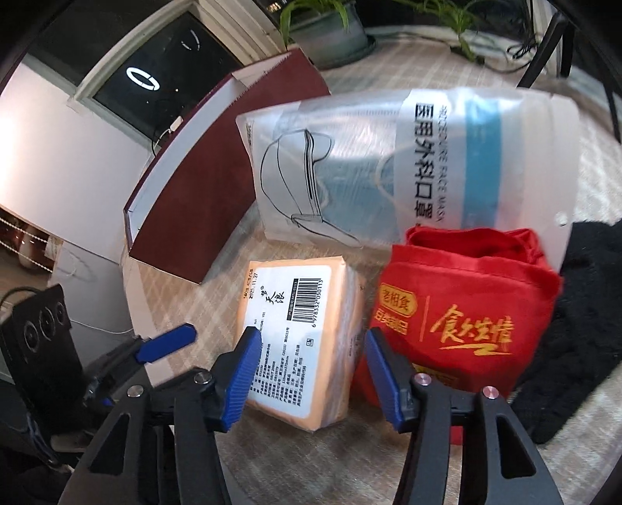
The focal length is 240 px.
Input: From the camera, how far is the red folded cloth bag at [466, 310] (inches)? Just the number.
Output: 3.4
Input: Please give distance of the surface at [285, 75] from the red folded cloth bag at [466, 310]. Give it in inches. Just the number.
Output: 11.2
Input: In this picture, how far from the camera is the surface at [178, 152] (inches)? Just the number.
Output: 12.6
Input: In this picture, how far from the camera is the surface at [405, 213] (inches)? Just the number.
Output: 5.1
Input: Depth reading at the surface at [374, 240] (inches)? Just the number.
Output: 6.2
